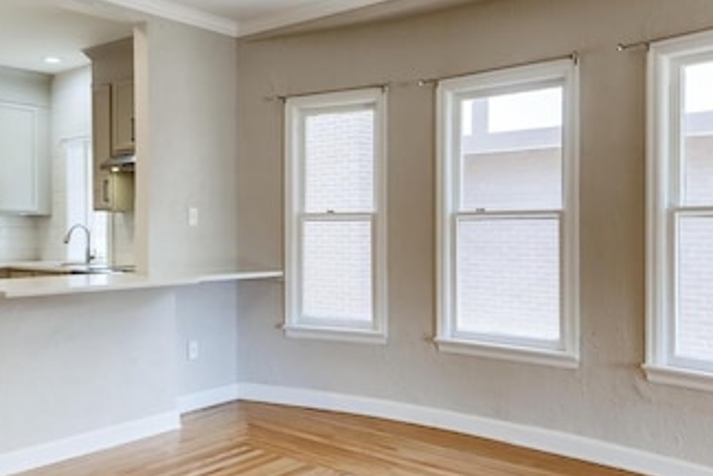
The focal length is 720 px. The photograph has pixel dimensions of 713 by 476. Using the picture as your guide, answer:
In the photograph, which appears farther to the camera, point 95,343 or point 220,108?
point 220,108

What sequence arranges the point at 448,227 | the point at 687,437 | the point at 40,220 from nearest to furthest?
the point at 687,437 → the point at 448,227 → the point at 40,220

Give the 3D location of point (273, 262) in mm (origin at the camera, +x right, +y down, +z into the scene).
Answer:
(-576, 163, 4845)

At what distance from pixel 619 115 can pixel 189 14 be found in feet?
8.54

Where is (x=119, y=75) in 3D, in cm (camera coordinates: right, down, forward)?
(-180, -123, 522)

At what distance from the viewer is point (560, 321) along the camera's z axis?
13.1ft

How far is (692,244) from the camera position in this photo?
3603mm

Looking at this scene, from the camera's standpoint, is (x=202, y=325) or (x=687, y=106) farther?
(x=202, y=325)

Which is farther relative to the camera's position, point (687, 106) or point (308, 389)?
point (308, 389)

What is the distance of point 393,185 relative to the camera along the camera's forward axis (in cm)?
450

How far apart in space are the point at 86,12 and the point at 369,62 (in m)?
1.75

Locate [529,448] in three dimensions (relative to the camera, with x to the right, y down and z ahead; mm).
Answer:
(903, 1127, 4074)

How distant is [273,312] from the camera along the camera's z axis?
4.88 meters

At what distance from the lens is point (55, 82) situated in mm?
6310

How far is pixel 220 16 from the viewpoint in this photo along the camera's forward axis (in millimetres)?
4674

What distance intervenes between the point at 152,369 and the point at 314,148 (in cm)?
179

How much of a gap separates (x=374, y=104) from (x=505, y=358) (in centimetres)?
172

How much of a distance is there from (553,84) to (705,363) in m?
1.55

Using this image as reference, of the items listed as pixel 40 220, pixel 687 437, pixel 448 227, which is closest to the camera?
pixel 687 437

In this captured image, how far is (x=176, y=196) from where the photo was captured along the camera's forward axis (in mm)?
4503

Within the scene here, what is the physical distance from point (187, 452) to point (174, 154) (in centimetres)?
185

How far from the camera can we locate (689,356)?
3.64m

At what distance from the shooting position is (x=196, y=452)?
12.4ft
